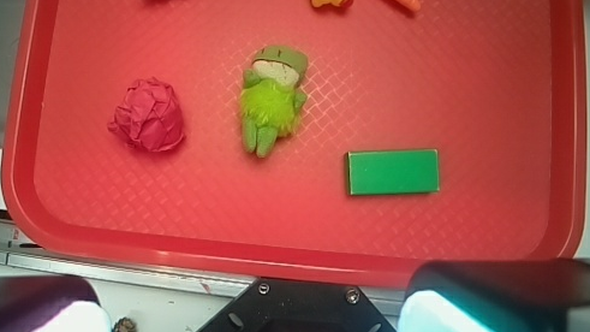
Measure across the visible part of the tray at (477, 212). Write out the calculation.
Actual size ≈ 42.3 cm
Edges: (22, 45), (584, 97)
Size in pixels = √((584 - 22)² + (97 - 45)²) = 564 px
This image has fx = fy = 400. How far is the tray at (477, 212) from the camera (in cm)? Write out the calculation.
Depth = focal length · actual size / size in pixels = 400 · 42.3 / 564 = 30.0 cm
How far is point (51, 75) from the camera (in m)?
0.301
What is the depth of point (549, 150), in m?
0.289
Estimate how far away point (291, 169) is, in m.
0.292
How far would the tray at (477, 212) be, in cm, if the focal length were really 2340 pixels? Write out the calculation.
Depth = focal length · actual size / size in pixels = 2340 · 42.3 / 564 = 175.5 cm
